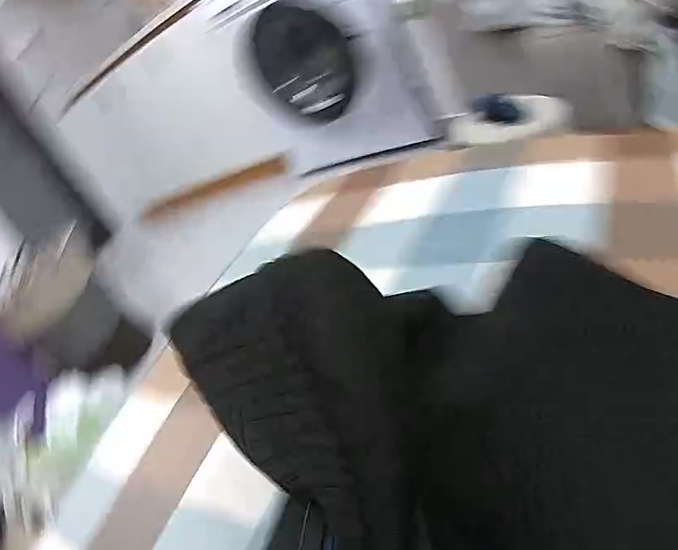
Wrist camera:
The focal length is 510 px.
depth at the point at (x=331, y=108) (meters) = 2.1
camera-to-point at (x=195, y=213) distance (meters) = 2.9
line length the point at (x=220, y=261) to the point at (x=332, y=111) (meters) = 0.8
farther target (the point at (x=200, y=521), the point at (x=332, y=111)) = point at (x=332, y=111)
the point at (x=118, y=335) vs the point at (x=220, y=261) nearer = point at (x=118, y=335)
the point at (x=196, y=276) depth from viewpoint (meters) = 2.1
